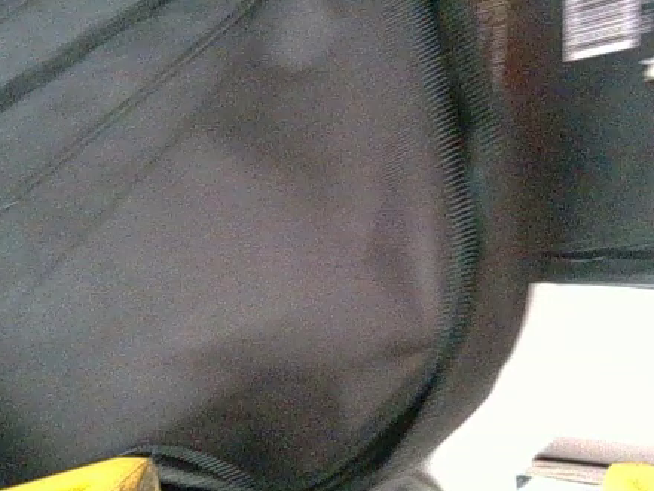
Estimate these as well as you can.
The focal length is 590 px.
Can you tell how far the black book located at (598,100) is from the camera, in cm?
about 20.0 centimetres

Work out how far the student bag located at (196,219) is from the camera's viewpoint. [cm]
about 25.5 centimetres

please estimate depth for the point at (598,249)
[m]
about 0.198 metres

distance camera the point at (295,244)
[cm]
about 23.7 centimetres

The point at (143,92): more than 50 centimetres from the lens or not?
no

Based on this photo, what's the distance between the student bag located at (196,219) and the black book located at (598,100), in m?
about 0.165 metres

